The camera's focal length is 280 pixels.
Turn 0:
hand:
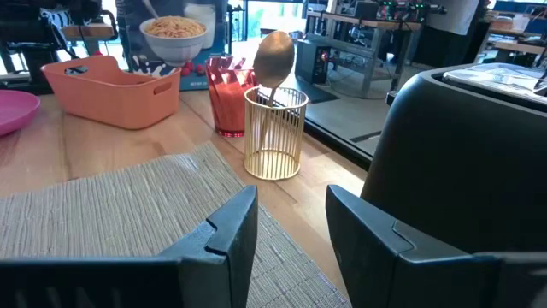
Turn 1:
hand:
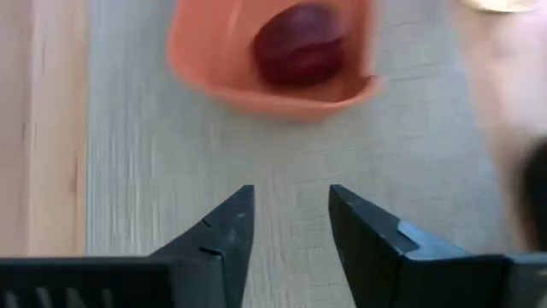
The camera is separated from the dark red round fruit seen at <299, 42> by 21.2 cm.
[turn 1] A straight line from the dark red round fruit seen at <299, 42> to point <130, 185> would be 18.6 cm long.
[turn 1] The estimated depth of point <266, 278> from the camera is 22.4 cm.
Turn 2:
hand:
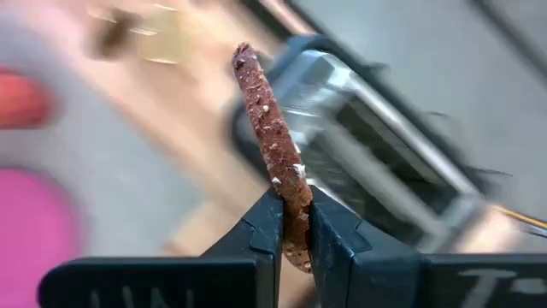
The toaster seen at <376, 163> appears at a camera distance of 23.3 cm.
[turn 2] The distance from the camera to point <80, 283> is 3.4 cm.
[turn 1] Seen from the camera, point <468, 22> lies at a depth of 24.9 cm.
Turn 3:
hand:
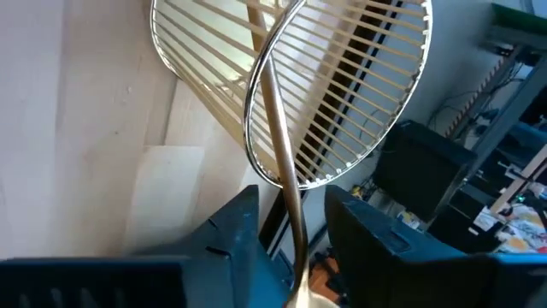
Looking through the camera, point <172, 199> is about 20.5 cm away.
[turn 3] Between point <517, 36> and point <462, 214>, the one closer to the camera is point <517, 36>.
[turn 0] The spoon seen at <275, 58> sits 29.3 cm from the camera.
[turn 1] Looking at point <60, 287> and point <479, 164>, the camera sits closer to point <60, 287>.
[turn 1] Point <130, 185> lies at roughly 24.2 cm from the camera.
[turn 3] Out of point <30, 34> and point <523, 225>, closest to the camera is point <30, 34>.
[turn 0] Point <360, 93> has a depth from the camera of 287.0 cm.
